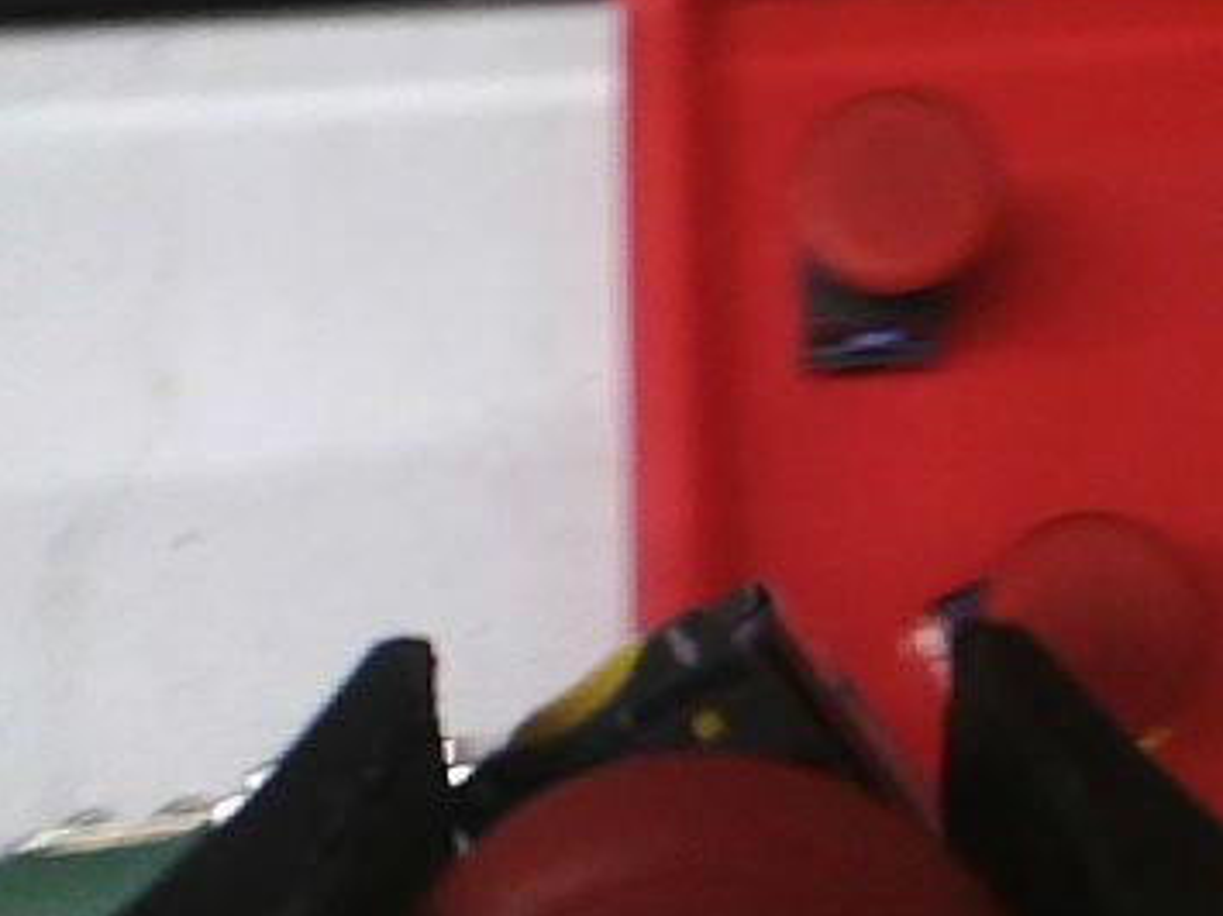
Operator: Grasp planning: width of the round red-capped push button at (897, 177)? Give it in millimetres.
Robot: 36 millimetres
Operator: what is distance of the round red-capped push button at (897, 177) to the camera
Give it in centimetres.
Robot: 30.0 centimetres
